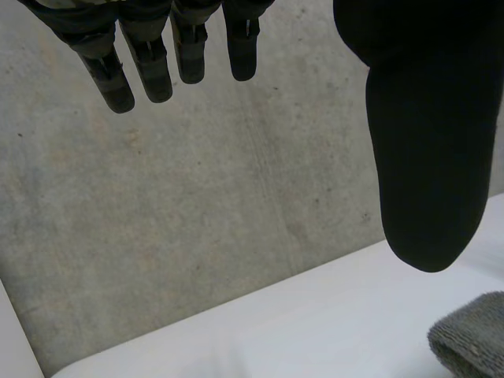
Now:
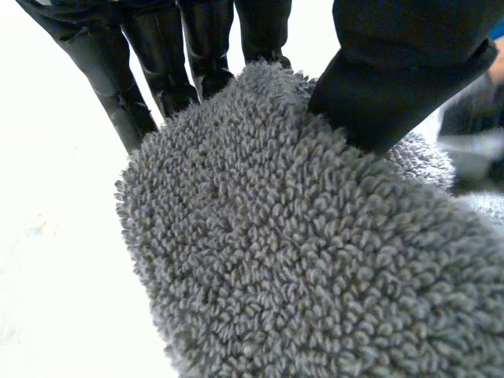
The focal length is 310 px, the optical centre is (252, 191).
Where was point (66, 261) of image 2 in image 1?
[141, 181]
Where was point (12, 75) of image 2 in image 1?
out of view
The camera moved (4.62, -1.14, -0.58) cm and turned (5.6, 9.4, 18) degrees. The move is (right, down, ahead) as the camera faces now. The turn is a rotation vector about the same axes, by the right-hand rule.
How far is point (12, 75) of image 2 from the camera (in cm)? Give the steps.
Match in image 1: out of view, so can't triangulate
Depth ≈ 59.8 cm
